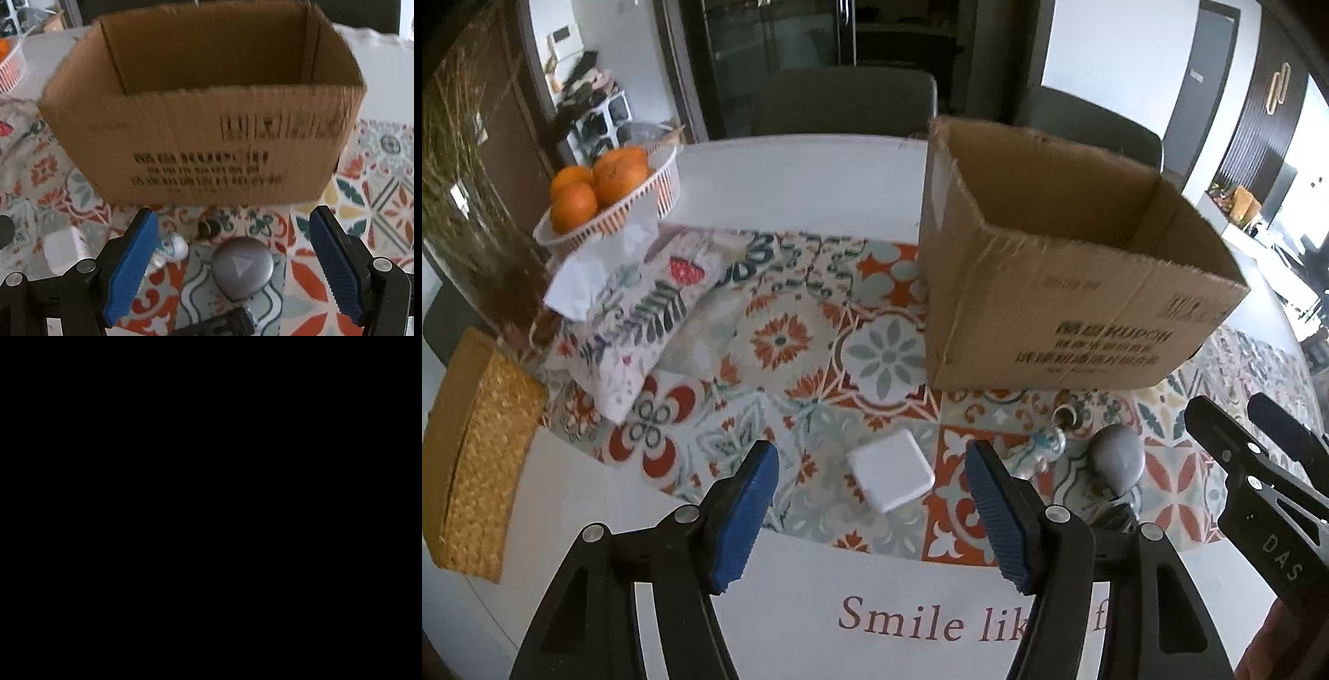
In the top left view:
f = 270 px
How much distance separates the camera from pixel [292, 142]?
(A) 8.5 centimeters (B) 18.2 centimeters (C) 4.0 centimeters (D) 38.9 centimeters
B
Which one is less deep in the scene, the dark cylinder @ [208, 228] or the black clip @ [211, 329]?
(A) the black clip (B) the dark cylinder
A
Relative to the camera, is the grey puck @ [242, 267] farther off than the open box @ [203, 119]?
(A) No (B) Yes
B
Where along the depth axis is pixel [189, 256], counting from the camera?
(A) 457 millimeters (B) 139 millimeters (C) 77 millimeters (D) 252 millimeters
D
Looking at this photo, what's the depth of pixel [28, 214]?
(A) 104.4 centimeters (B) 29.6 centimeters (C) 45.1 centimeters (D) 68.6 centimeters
B
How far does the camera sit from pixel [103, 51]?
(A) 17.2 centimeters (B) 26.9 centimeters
B
